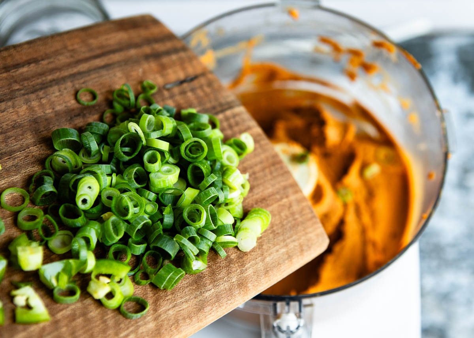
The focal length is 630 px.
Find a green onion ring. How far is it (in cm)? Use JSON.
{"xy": [137, 301], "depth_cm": 26.9}
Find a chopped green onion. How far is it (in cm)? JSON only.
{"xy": [31, 308], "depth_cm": 25.2}
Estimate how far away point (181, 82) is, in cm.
33.2
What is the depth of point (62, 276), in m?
0.258
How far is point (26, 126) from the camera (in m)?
0.289
